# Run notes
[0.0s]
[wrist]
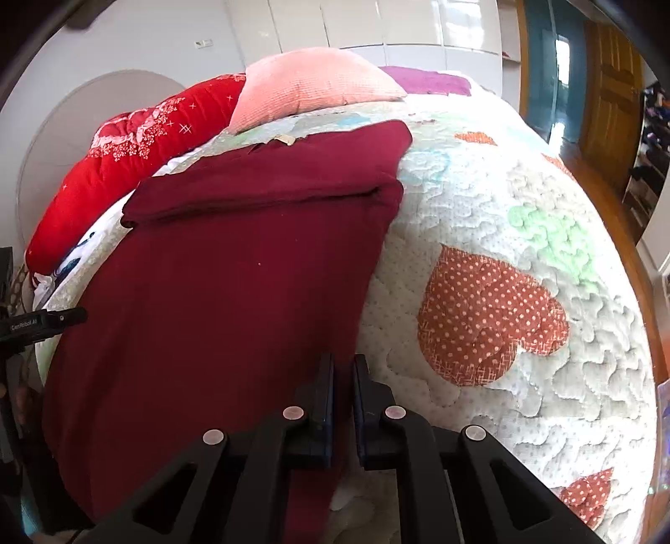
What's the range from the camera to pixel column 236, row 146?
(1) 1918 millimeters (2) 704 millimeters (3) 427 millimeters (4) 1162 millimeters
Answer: 3
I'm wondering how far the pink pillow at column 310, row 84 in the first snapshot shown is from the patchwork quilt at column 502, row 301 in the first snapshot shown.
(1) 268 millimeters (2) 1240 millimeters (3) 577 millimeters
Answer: 3
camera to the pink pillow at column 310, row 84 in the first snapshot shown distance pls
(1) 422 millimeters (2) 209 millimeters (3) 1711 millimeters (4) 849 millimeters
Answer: 1
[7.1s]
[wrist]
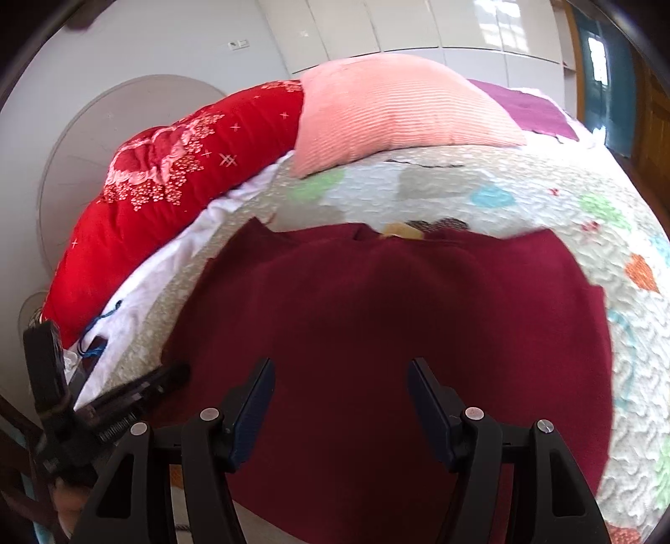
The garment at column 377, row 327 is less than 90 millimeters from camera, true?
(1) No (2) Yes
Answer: 1
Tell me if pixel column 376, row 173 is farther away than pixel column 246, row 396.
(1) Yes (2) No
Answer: 1
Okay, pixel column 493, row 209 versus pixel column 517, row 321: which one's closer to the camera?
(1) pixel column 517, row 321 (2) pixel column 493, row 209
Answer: 1
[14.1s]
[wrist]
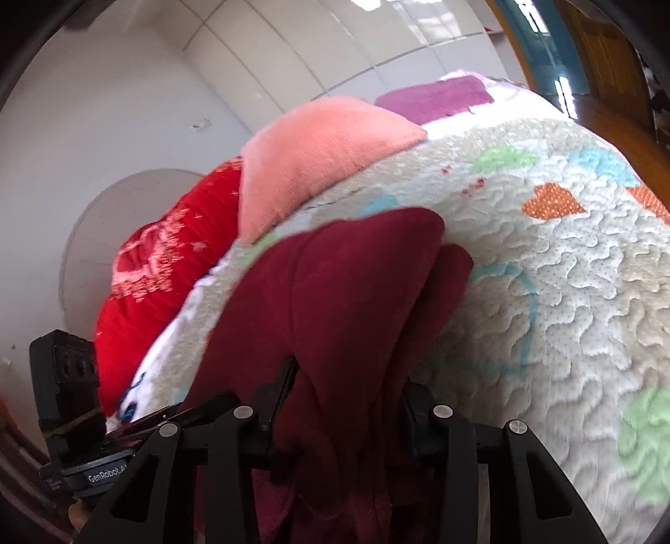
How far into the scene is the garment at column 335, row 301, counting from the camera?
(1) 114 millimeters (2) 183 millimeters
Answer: 1
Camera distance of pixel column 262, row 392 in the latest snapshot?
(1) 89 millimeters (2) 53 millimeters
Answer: 1
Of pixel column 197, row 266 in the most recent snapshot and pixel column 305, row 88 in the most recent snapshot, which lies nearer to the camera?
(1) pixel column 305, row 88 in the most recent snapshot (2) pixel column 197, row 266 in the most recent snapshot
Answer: 2
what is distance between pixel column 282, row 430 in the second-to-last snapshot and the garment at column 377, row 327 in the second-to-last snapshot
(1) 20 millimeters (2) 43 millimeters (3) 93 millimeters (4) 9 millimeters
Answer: 3
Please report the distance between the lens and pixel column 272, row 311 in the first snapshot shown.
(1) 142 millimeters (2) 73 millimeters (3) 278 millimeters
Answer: 1
